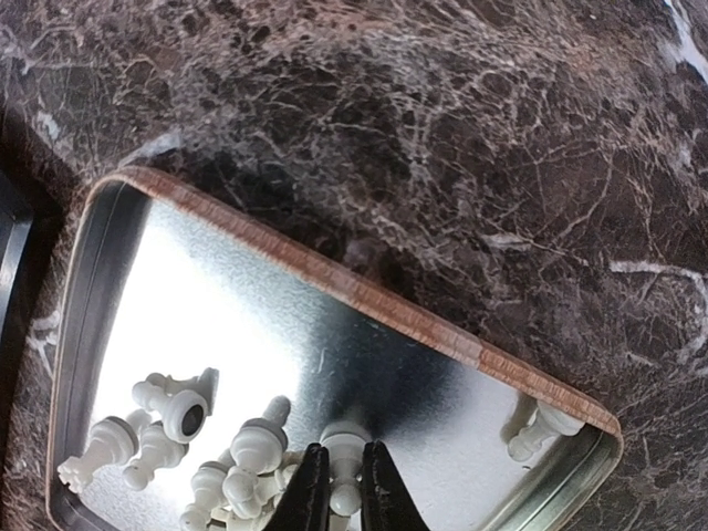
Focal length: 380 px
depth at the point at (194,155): 0.093 metres
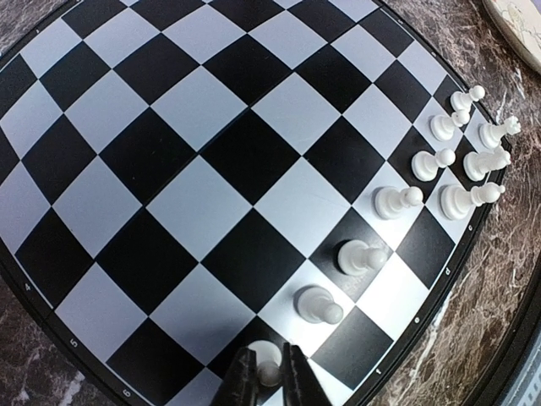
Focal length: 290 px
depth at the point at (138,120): 0.117 metres
